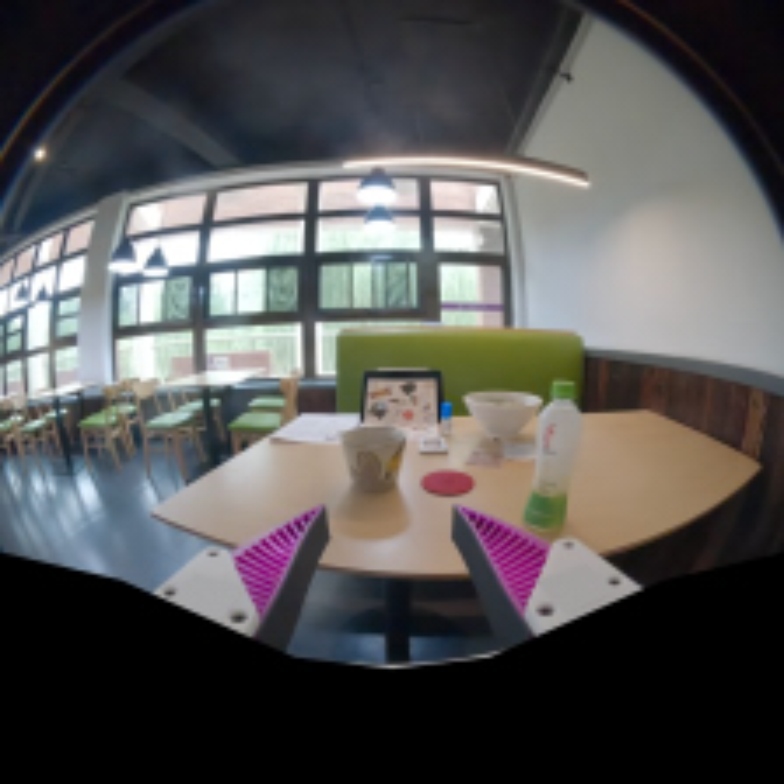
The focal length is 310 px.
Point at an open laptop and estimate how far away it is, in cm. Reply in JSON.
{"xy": [404, 400], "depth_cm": 91.4}
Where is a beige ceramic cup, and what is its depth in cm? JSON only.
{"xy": [376, 453], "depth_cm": 44.9}
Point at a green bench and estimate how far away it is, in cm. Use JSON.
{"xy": [474, 355], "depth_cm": 145.9}
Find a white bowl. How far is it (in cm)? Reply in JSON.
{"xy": [505, 414], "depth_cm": 64.3}
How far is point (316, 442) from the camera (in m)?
0.712
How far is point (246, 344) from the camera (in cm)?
316.6
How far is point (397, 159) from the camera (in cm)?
104.9
